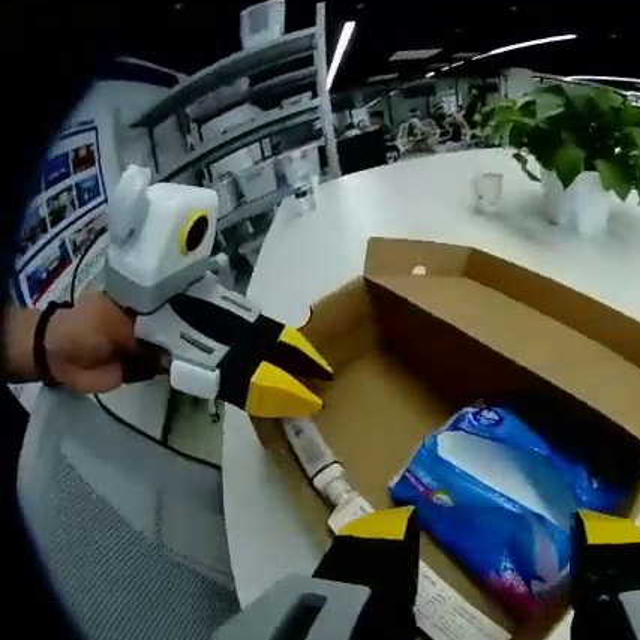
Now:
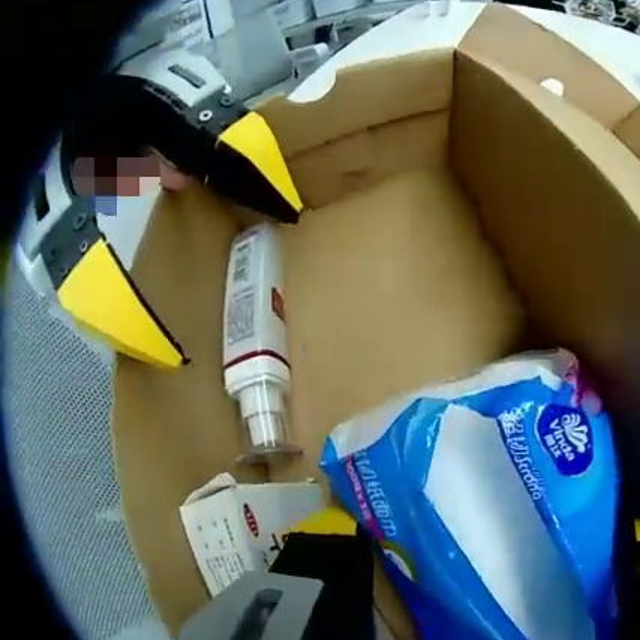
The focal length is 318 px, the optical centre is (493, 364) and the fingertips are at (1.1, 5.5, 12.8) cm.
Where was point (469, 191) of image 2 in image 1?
[402, 353]
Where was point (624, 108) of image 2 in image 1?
[464, 256]
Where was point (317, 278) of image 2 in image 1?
[336, 423]
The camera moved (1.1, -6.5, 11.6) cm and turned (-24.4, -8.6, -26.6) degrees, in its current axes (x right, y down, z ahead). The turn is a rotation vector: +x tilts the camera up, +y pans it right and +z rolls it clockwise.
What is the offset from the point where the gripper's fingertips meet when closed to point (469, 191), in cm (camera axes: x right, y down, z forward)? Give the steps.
In image 1: (402, 353)
Lens distortion: large, but it mostly cancels out here
With the camera's turn undone = (402, 353) rotated by (24.4, 8.6, 26.6) degrees = (492, 179)
Shift in x = 492 - 469 = 23 px
Pixels from centre = 492 - 493 = -1 px
Depth = (focal length * move right - pixels from centre * move ahead) / shift = (318 * 1.1 - (-1) * 11.6) / 23 = (349.8 - (-11.6)) / 23 = 361.4 / 23 = 15.7 cm
Right of the camera ~ -1.3 cm
Down from the camera ~ -9.6 cm
Offset = (right, down, depth) - fingertips = (-1.3, -9.6, 15.7) - (1.1, 5.5, 12.8) = (-2.4, -15.1, 2.9) cm
Between the fingers? no
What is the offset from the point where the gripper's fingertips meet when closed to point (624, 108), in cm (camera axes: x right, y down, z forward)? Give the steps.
In image 1: (464, 256)
Lens distortion: too large to triangulate
Estimated depth ~ 16.8 cm
Right of the camera ~ 9.9 cm
Down from the camera ~ -19.6 cm
Offset = (right, down, depth) - fingertips = (9.9, -19.6, 16.8) - (1.1, 5.5, 12.8) = (8.8, -25.1, 4.0) cm
Between the fingers? no
